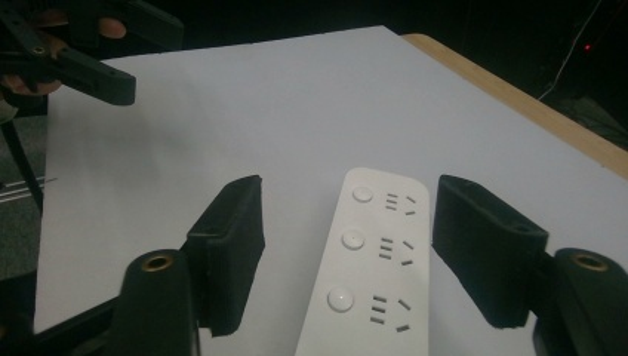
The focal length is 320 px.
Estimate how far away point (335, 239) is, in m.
0.216
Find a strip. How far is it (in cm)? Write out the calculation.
Pixel: (373, 260)
Endpoints: (322, 261), (429, 263)
Apparent size = sqrt((429 - 322)**2 + (263 - 261)**2) = 107 px
True size ~ 6.9 cm
Depth = focal length * true size / apparent size = 320 * 6.9 / 107 = 20.6 cm
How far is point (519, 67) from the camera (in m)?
1.630
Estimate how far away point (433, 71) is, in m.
0.478
